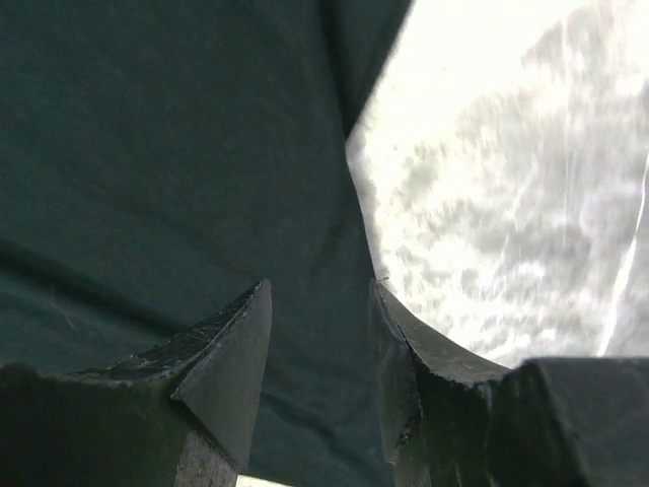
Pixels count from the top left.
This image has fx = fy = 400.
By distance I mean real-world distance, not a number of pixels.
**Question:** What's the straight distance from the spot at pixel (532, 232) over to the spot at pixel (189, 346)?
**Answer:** ~0.196 m

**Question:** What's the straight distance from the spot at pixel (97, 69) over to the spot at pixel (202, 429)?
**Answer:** ~0.219 m

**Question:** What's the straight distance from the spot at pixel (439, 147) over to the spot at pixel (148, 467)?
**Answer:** ~0.192 m

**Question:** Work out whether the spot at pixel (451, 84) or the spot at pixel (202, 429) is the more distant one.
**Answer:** the spot at pixel (451, 84)

